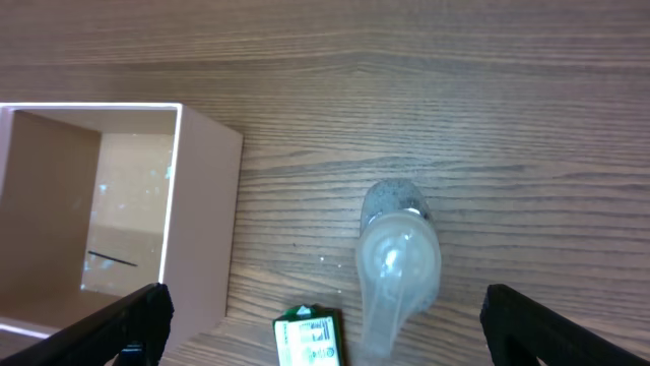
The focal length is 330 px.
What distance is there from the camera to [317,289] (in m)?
0.312

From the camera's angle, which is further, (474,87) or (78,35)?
(78,35)

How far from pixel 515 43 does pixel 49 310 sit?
48.7 centimetres

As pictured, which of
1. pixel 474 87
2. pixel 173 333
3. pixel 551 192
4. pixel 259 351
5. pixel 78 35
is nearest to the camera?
pixel 173 333

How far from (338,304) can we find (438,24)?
0.280 meters

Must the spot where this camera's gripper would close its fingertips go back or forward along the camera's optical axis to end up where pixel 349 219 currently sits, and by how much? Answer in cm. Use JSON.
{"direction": "forward", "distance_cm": 21.8}

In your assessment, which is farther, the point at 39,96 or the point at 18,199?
the point at 39,96

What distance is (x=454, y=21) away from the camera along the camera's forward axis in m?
0.308

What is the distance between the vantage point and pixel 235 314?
0.329 meters

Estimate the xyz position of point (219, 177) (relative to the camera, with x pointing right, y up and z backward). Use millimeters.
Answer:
(-94, 4, -304)

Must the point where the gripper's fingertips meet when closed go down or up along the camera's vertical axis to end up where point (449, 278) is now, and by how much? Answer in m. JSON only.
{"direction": "down", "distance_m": 0.049}

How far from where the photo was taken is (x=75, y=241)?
0.363m

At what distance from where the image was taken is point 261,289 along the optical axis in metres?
0.326

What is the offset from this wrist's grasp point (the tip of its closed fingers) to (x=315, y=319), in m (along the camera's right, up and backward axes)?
(-0.006, -0.084, -0.189)

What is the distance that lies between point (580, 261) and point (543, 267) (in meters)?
0.027

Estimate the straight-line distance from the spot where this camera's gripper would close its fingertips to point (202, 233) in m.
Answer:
0.213

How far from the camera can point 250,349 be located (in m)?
0.322

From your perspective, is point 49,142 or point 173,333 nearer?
point 173,333

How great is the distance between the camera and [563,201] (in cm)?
27.2

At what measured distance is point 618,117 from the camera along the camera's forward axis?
0.882 ft

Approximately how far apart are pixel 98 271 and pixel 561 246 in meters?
0.465

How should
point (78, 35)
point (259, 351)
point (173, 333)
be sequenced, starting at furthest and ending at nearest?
1. point (78, 35)
2. point (259, 351)
3. point (173, 333)

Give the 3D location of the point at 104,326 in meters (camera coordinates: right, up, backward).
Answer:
(-0.046, -0.031, -0.069)

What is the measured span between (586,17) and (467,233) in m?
0.212

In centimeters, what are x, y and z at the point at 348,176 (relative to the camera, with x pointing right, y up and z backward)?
(2.6, 0.5, -31.7)

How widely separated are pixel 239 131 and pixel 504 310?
0.310 m

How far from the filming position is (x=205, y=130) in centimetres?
27.7
